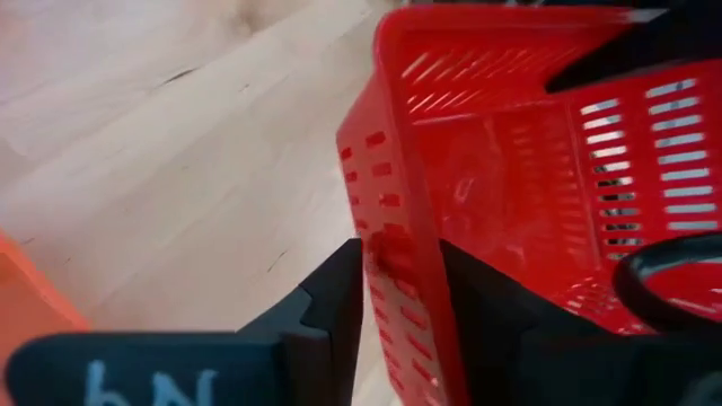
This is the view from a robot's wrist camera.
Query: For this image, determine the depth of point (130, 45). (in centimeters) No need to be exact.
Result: From where the picture was taken, point (130, 45) is about 28 cm away.
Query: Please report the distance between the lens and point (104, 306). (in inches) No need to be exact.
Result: Point (104, 306) sits 9 in from the camera.
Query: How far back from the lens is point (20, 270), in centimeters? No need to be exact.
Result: The distance between the lens and point (20, 270) is 22 cm.
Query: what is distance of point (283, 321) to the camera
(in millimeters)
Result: The range from the camera to point (283, 321) is 61 mm.
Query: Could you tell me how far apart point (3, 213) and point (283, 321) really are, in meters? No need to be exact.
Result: Point (283, 321) lies at a distance from point (3, 213) of about 0.27 m.
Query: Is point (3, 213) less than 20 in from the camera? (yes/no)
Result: yes
